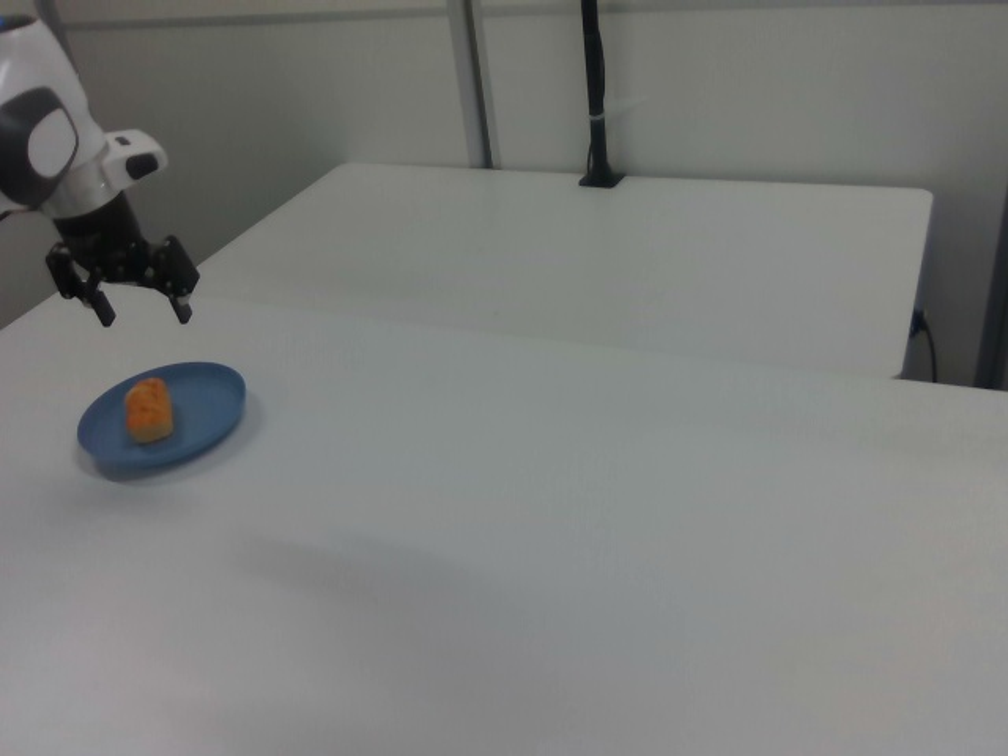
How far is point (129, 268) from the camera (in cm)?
100.5
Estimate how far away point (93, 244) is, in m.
0.963
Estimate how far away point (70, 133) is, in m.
0.854
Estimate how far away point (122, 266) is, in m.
1.002
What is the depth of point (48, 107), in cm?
82.5
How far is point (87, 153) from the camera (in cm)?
90.7
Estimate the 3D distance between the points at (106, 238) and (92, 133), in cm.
10.6
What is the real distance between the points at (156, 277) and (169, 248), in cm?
4.4
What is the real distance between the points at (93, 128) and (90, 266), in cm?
16.4
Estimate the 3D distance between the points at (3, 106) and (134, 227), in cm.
20.8
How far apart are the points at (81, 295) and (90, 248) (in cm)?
10.2
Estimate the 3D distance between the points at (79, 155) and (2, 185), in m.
0.115
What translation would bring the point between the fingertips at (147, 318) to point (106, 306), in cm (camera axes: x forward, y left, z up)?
-0.4, 4.5, 1.4
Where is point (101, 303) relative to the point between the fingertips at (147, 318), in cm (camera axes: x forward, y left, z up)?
-1.3, 4.6, 1.7
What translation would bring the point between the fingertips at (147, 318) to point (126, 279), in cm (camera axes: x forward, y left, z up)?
-5.5, 0.1, 3.9
